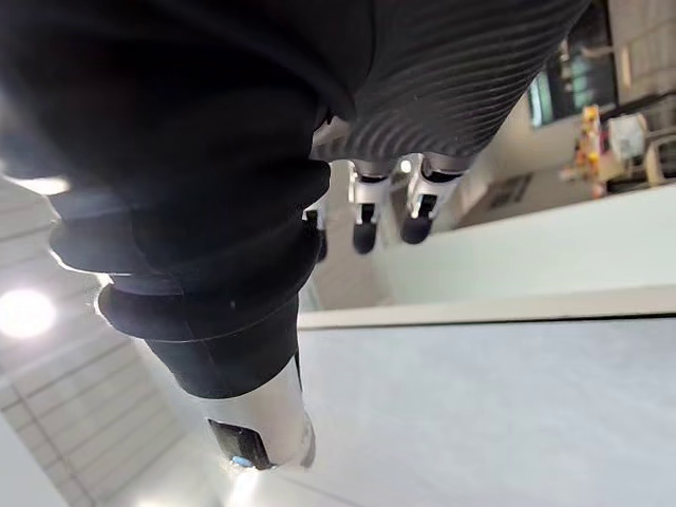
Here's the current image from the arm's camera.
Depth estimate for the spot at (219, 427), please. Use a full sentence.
The picture puts the spot at (219, 427) at a depth of 8.7cm.
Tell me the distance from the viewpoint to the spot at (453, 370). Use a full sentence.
The estimated depth of the spot at (453, 370) from the camera is 68.1cm.
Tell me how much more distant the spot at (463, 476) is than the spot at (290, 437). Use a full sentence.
The depth of the spot at (463, 476) minus the depth of the spot at (290, 437) comes out to 60.6cm.
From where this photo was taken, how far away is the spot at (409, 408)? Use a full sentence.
The spot at (409, 408) is at a depth of 74.4cm.
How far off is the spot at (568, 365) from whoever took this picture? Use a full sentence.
The distance from the camera to the spot at (568, 365) is 57.2cm.
